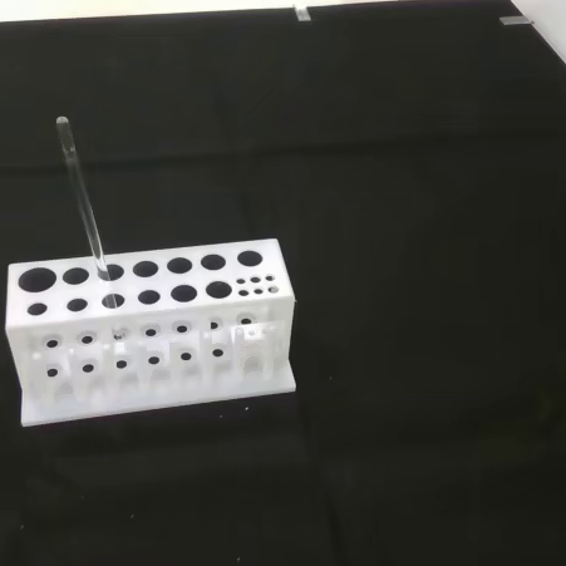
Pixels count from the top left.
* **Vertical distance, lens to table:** 542 mm.
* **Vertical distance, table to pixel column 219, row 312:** 79 mm.
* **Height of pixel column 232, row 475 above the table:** 0 mm.
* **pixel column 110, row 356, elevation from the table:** 50 mm.
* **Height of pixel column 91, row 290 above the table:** 89 mm.
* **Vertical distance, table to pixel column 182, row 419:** 0 mm.
